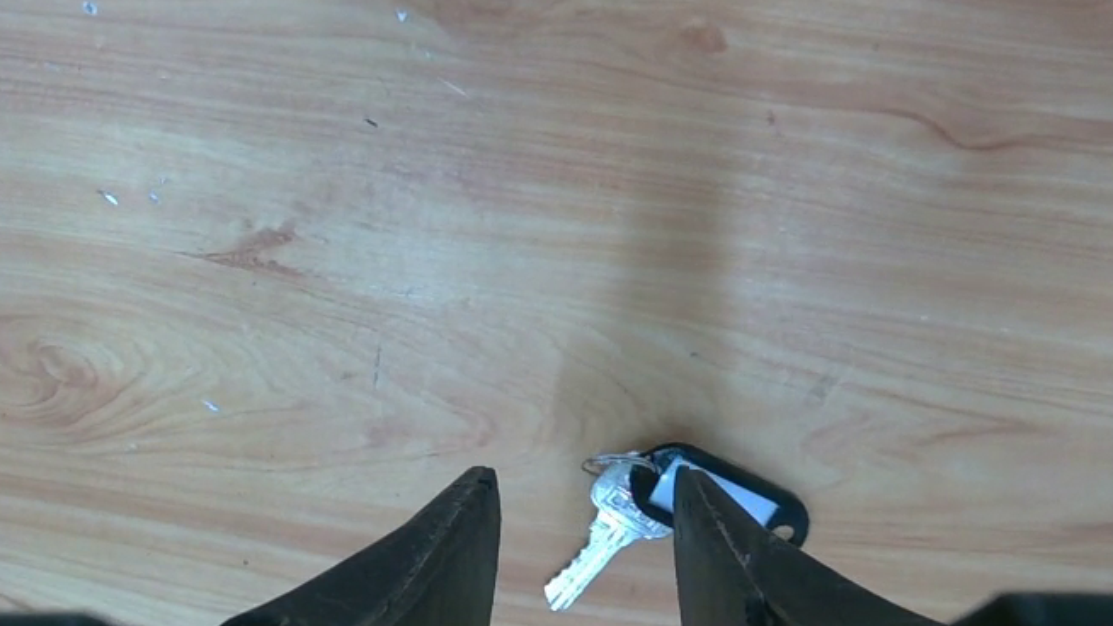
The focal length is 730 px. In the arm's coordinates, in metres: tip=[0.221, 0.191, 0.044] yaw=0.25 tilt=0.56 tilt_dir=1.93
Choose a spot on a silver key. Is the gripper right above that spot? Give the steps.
Silver key: at (622, 524)
Spot straight below the gripper: (574, 426)
Gap right in the picture ≈ 0.012 m
Gap up in the picture ≈ -0.027 m
Picture right, in the arm's axes = (cos(yaw), sin(yaw)) = (cos(0.25), sin(0.25)) = (0.969, 0.247)
Picture up, in the arm's axes = (-sin(yaw), cos(yaw)) = (-0.247, 0.969)
Move = gap right × picture right + gap up × picture up = 0.012 × (0.969, 0.247) + (-0.027) × (-0.247, 0.969) = (0.018, -0.023) m
New position = tip + move = (0.221, 0.191) + (0.018, -0.023) = (0.239, 0.168) m
Length of the move = √(0.018² + (-0.023)²) = 0.029 m
Lined up (within 0.02 m)? 0.029 ≥ 0.02, so no
